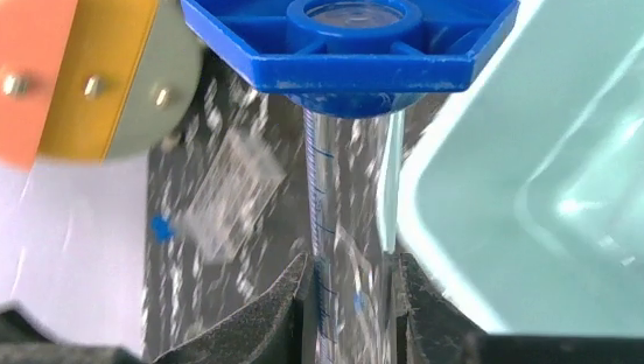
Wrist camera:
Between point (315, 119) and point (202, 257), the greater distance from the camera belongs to point (202, 257).
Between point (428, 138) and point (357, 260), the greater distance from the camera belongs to point (428, 138).
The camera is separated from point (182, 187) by 70.5 cm.
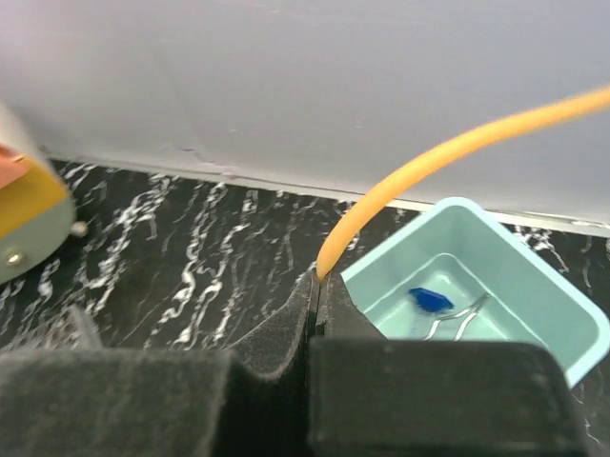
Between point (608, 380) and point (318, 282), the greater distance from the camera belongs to point (608, 380).
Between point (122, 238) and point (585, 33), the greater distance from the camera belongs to point (122, 238).
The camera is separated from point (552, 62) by 39.6 cm.
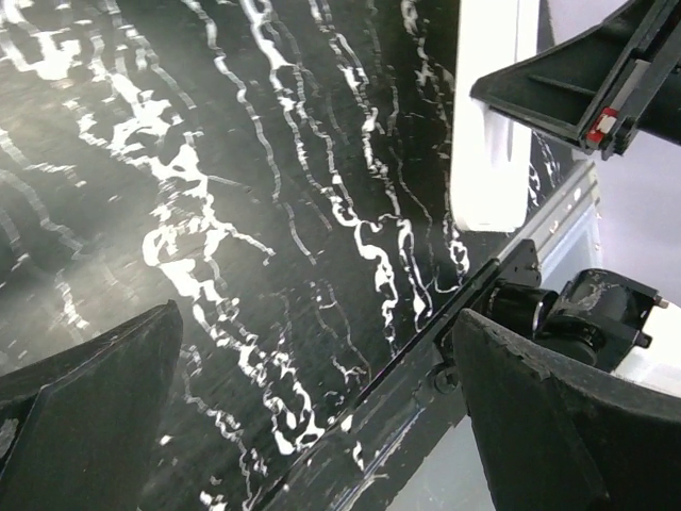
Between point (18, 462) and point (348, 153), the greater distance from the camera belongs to point (348, 153).
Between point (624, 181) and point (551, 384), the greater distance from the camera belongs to point (624, 181).
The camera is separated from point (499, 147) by 34.7 cm.
